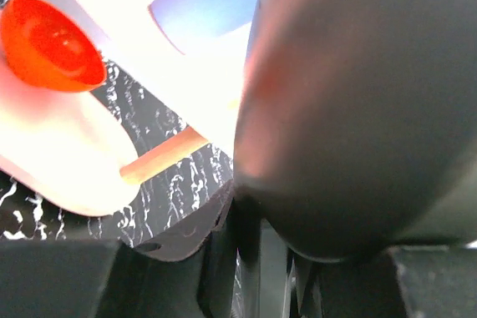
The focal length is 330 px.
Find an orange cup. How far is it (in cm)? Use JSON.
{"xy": [63, 47], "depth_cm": 37.3}
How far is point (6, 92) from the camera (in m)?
0.322
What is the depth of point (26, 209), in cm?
30.8
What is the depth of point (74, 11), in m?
0.544
